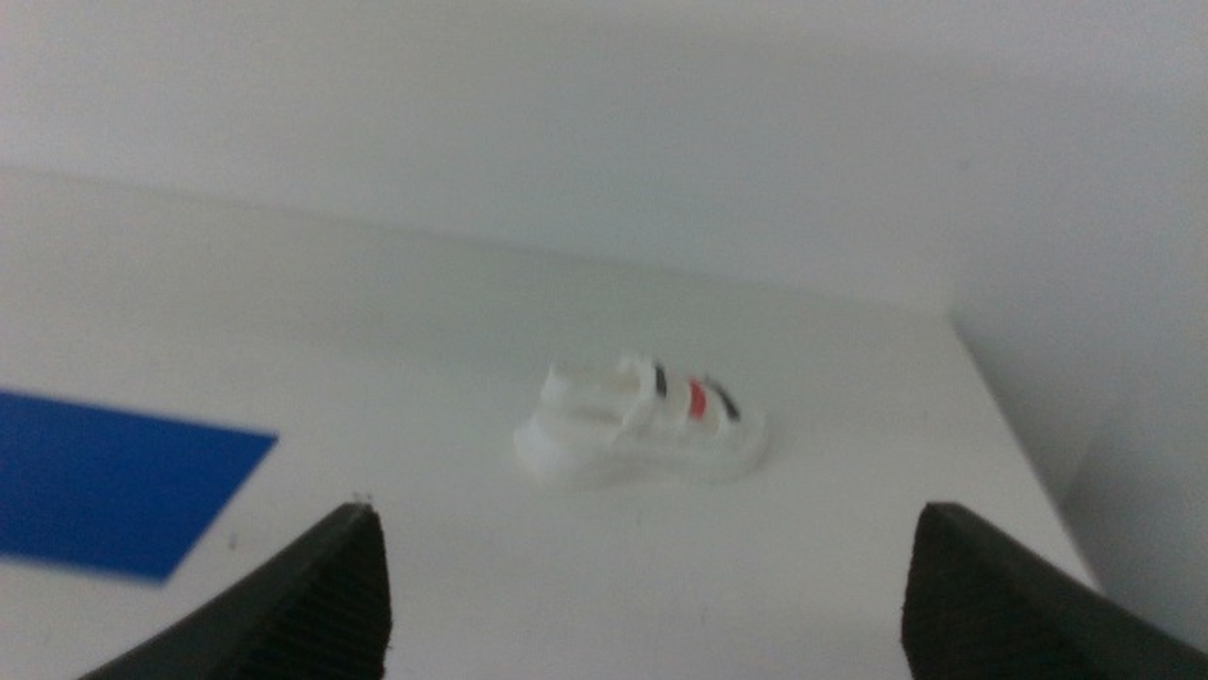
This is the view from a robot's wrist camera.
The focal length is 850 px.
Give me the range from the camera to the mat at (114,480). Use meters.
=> 0.368 m
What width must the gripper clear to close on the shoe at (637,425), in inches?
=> 2.4 in
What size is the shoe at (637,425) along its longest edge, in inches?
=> 5.1 in
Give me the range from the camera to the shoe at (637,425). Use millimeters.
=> 418 mm
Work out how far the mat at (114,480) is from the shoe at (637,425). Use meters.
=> 0.232 m
